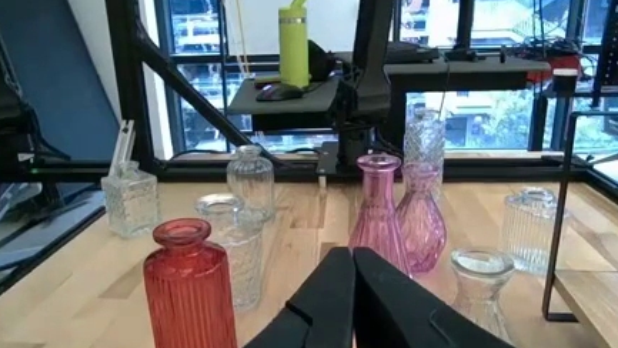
what's the real distance point (x=451, y=157) to point (x=93, y=331)
Tell me briefly.

Just about 63.5 cm.

What's the depth of point (x=500, y=119) in this frame? Tell me briefly.

Depth: 277.7 cm.

What's the depth of point (x=266, y=250) in this frame? Tell me briefly.

Maybe 53.9 cm.

